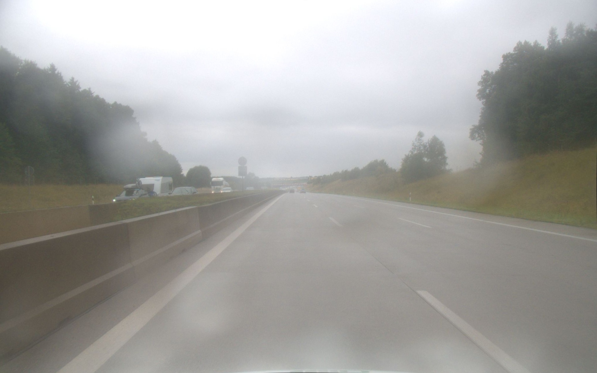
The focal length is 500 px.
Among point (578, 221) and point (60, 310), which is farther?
point (578, 221)

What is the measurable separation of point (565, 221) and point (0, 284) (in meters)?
23.0

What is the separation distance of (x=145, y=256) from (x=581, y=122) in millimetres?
54948

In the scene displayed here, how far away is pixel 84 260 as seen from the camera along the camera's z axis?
6128mm

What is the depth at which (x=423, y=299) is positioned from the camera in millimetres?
6984

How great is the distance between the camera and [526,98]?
66238 millimetres

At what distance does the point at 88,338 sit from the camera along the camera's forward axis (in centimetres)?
508

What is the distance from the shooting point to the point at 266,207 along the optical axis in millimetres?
34887

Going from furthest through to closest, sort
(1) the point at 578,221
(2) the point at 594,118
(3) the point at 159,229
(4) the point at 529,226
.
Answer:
(2) the point at 594,118 → (1) the point at 578,221 → (4) the point at 529,226 → (3) the point at 159,229

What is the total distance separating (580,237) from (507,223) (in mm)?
5660

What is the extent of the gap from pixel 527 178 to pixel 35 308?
42.4 metres

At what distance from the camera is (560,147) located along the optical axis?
56.0 meters

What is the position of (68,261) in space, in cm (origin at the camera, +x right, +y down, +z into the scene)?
(-262, 84, 561)

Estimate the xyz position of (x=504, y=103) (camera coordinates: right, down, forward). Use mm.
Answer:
(27709, -10514, 69165)

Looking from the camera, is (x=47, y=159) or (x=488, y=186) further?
(x=47, y=159)

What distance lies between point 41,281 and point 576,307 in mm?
6440

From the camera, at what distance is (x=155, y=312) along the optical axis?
6.12 meters

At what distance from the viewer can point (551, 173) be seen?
40.2 metres

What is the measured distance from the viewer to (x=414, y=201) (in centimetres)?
5052

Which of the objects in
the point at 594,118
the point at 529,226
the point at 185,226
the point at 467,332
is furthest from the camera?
the point at 594,118

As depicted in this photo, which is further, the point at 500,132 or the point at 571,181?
the point at 500,132

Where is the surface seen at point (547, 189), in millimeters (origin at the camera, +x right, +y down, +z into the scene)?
(16495, 401, 33900)

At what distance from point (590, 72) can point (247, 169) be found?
3721 cm
